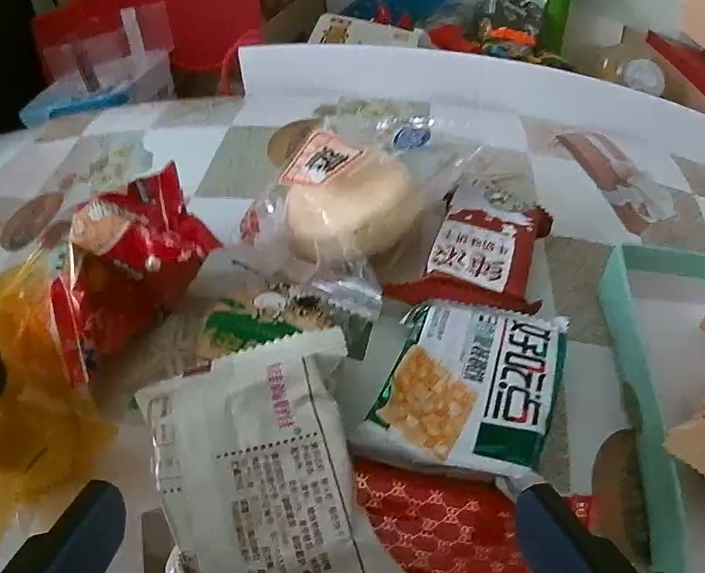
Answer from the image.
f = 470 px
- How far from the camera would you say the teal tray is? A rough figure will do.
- 15 cm
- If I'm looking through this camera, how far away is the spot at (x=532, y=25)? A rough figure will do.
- 46 cm
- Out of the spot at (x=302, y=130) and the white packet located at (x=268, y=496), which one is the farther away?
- The spot at (x=302, y=130)
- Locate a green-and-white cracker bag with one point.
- (x=468, y=397)
